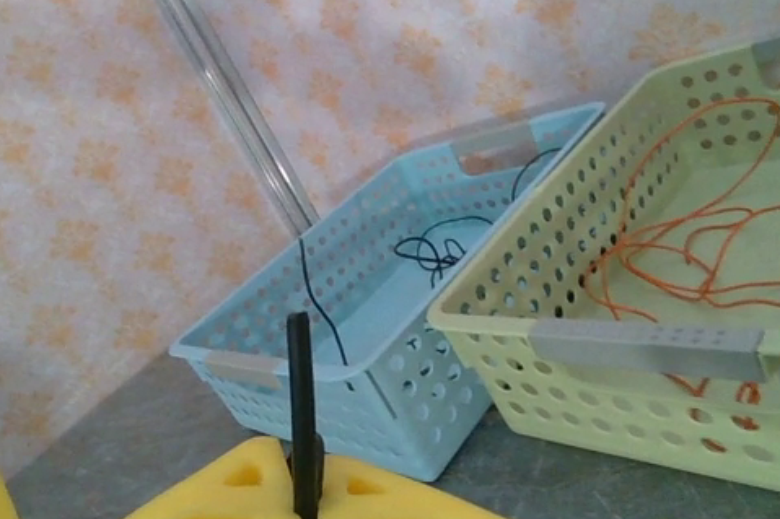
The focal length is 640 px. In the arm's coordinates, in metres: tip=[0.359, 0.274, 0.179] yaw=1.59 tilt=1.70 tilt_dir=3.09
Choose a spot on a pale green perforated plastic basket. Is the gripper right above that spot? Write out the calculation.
Pale green perforated plastic basket: at (572, 376)
Spot straight below the gripper: below the picture
Offset right in the picture ≈ 0.062 m
Offset up in the picture ≈ 0.154 m
Picture right, in the arm's axes = (cos(yaw), sin(yaw)) = (cos(1.59), sin(1.59)) = (-0.019, 1.000)
Picture up, in the arm's axes = (-sin(yaw), cos(yaw)) = (-1.000, -0.019)
Move = offset right × picture right + offset up × picture up = 0.062 × (-0.019, 1.000) + 0.154 × (-1.000, -0.019) = (-0.155, 0.059) m
New position = tip + move = (0.359, 0.274) + (-0.155, 0.059) = (0.204, 0.333) m
Distance to move = √((-0.155)² + 0.059²) = 0.166 m
Lined up (within 0.02 m)? 0.166 ≥ 0.02, so no
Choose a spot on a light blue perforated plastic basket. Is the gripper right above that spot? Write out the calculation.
Light blue perforated plastic basket: at (401, 409)
Spot straight below the gripper: below the picture
Offset right in the picture ≈ -0.011 m
Offset up in the picture ≈ 0.186 m
Picture right, in the arm's axes = (cos(yaw), sin(yaw)) = (cos(1.59), sin(1.59)) = (-0.019, 1.000)
Picture up, in the arm's axes = (-sin(yaw), cos(yaw)) = (-1.000, -0.019)
Move = offset right × picture right + offset up × picture up = -0.011 × (-0.019, 1.000) + 0.186 × (-1.000, -0.019) = (-0.186, -0.015) m
New position = tip + move = (0.359, 0.274) + (-0.186, -0.015) = (0.173, 0.259) m
Distance to move = √((-0.186)² + (-0.015)²) = 0.187 m
Lined up (within 0.02 m)? 0.187 ≥ 0.02, so no
